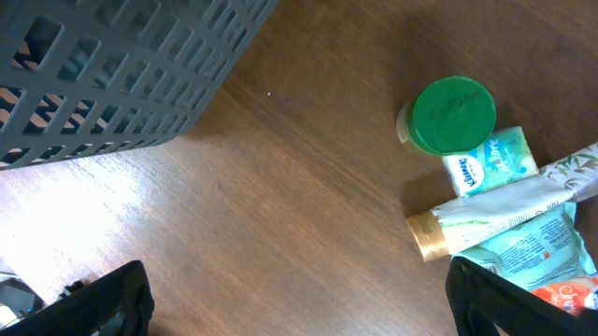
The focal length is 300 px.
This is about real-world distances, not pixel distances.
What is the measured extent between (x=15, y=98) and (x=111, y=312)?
0.135m

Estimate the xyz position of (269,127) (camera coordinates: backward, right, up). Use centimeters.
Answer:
(-36.1, -3.7, 4.9)

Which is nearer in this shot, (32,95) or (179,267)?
(32,95)

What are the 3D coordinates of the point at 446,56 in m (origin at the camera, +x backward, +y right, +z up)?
(-0.330, 0.159, 0.123)

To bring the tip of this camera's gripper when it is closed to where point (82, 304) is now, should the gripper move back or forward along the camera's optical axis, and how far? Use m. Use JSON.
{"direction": "back", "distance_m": 0.028}

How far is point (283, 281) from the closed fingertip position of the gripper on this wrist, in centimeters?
29.0

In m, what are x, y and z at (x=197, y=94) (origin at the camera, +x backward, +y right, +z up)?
(-0.306, -0.104, 0.075)

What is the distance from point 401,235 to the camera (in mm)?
344

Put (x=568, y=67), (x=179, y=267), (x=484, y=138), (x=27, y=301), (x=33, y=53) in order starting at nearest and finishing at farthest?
(x=33, y=53) → (x=484, y=138) → (x=568, y=67) → (x=179, y=267) → (x=27, y=301)

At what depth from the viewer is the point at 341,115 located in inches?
13.73

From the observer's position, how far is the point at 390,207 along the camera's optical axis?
0.344m

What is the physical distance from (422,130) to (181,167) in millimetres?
283

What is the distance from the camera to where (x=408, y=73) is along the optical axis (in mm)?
336

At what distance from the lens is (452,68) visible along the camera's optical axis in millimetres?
329

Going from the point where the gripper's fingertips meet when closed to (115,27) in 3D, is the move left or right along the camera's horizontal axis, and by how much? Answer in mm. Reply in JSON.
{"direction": "left", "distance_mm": 97}

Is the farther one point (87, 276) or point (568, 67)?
point (87, 276)

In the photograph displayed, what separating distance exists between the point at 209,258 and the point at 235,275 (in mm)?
40

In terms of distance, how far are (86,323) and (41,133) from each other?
0.149 metres

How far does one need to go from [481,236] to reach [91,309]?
31.3 centimetres

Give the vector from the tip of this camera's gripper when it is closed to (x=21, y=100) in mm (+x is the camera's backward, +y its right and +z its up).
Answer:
(-48, -133, 66)

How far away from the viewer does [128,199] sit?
0.392m

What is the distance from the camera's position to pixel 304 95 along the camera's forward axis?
0.354 m

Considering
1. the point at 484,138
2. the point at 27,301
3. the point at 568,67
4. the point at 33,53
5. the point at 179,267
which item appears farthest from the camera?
the point at 27,301

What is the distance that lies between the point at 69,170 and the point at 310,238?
1.098 feet

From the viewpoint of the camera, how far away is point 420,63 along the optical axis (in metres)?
0.334

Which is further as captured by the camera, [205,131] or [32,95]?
[205,131]

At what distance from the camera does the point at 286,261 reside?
0.364m
